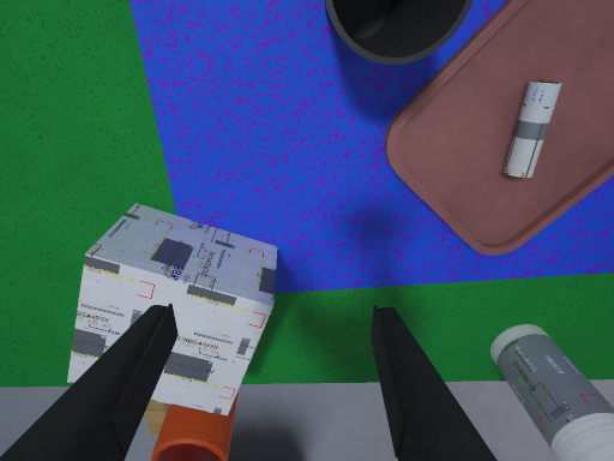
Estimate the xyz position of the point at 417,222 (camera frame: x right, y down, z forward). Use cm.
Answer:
(10.0, -0.7, 33.2)

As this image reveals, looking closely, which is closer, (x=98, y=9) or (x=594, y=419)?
(x=98, y=9)

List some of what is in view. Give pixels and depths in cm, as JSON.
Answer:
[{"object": "bottle", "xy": [555, 395], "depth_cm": 32.0}, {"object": "box", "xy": [202, 294], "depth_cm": 25.2}, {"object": "tray", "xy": [482, 117], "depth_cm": 29.0}, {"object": "battery", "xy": [531, 127], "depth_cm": 27.6}]

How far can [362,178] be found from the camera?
1.023 feet

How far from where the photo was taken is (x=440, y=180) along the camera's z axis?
0.312 meters

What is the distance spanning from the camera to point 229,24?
0.258 metres

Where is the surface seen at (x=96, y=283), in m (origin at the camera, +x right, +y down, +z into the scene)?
(-0.140, 0.035, 0.245)

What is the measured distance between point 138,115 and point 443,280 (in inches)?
12.06

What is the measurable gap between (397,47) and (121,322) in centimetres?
24.9

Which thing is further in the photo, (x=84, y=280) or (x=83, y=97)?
(x=83, y=97)

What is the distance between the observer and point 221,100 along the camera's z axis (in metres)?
0.280

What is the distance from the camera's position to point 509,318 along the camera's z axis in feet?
1.270

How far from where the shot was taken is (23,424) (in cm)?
170.1

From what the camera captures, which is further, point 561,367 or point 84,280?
point 561,367

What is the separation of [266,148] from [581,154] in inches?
10.26

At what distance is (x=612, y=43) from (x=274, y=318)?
35.8 cm

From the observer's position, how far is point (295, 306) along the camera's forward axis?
0.369m

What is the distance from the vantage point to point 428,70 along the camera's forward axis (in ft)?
0.907
